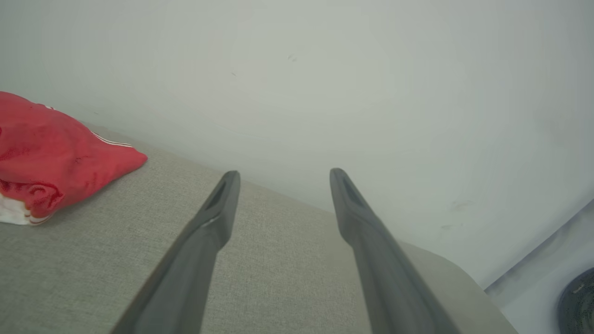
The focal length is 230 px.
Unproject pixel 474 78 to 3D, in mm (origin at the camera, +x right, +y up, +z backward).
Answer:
(481, 220, -591)

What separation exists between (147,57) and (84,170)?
34.9cm

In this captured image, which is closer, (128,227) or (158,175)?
(128,227)

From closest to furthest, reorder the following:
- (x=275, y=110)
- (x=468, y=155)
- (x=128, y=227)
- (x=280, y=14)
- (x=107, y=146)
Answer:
(x=128, y=227) < (x=107, y=146) < (x=280, y=14) < (x=275, y=110) < (x=468, y=155)

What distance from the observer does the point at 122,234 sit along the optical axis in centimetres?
24.1

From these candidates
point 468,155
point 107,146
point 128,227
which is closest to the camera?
point 128,227

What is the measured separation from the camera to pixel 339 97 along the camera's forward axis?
577mm

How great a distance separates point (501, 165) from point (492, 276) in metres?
0.63

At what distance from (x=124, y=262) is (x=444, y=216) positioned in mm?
914

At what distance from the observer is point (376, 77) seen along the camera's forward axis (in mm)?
565

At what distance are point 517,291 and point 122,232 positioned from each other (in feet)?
4.67

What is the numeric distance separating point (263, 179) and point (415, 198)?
0.50m

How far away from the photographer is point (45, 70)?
19.06 inches

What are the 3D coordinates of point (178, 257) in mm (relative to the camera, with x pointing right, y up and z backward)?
(-33, -28, -64)

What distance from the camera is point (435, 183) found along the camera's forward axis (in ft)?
2.38

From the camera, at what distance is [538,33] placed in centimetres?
55.2

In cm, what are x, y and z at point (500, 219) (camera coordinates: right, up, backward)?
(78.4, -22.6, -83.5)

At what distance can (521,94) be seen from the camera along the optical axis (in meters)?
0.62

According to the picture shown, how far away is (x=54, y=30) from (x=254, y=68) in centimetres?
43.7

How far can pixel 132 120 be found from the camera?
552 mm

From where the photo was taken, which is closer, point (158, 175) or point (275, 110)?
point (158, 175)

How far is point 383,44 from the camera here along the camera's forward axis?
1.754ft
